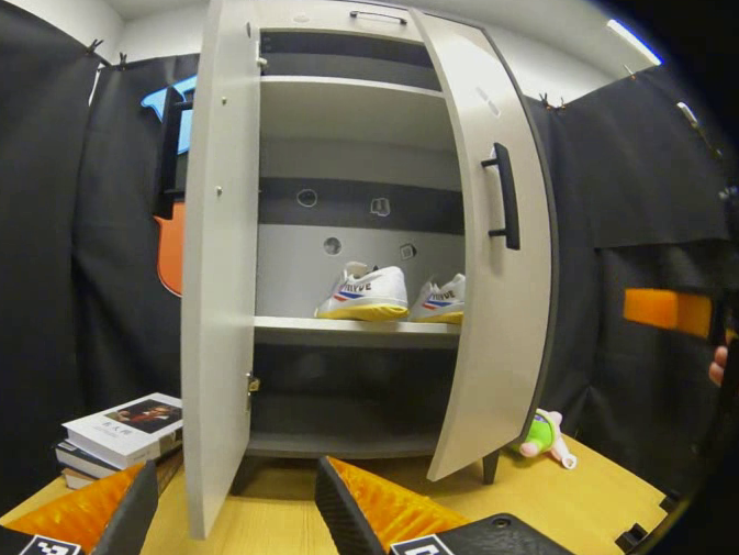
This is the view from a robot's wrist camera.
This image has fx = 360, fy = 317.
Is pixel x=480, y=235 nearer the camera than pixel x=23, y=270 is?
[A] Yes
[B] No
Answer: A
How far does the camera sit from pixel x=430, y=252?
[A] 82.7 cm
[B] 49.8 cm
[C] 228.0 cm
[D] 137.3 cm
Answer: A
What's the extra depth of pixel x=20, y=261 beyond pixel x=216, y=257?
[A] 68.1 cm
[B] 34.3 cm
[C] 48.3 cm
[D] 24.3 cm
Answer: D
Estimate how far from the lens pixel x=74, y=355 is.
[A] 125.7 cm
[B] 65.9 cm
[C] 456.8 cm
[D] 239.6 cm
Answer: B
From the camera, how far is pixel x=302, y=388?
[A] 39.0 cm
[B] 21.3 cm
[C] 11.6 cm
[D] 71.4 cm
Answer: D
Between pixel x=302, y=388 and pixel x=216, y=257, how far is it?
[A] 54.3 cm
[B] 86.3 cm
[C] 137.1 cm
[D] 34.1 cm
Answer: A
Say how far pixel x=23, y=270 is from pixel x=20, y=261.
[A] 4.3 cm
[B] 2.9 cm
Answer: B
